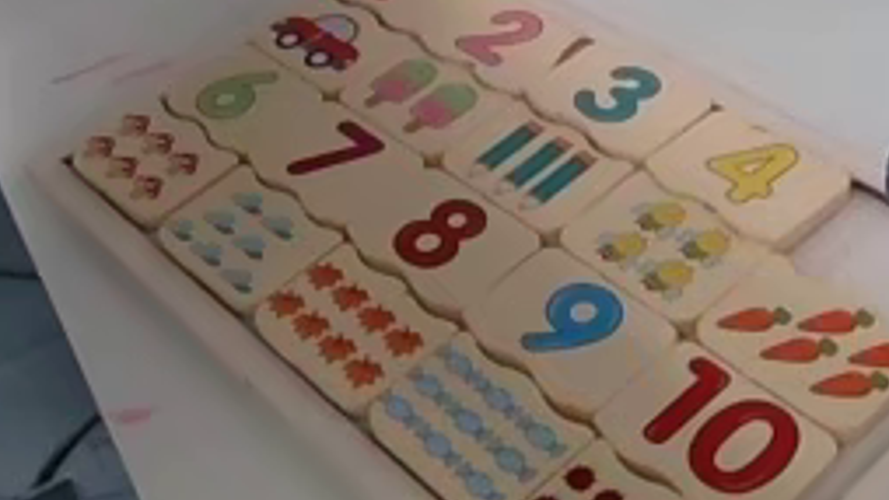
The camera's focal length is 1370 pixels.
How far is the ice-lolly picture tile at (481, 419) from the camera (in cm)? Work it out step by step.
Actual size: about 2.7 cm
Edge pixels: (427, 481), (520, 376)
Size in pixels = sqrt((520 - 427)^2 + (481 - 376)^2) = 140 px
Depth = focal length * actual size / size in pixels = 1370 * 2.7 / 140 = 26.4 cm
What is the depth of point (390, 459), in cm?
25.3
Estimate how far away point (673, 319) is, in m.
0.26
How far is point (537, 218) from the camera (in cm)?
29.0
